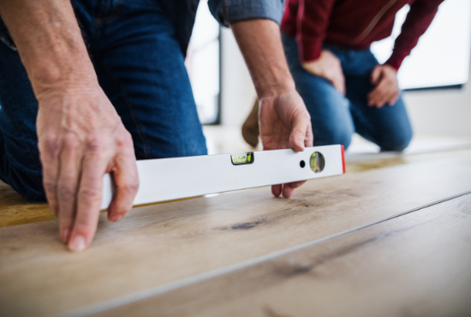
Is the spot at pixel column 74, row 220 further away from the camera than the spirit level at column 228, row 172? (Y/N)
N

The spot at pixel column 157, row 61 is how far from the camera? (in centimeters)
83.4 cm

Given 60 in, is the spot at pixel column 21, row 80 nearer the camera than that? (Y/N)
Y

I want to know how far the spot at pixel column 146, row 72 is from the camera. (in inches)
32.3 in

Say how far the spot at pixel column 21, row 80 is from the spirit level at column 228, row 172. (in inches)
17.1 in

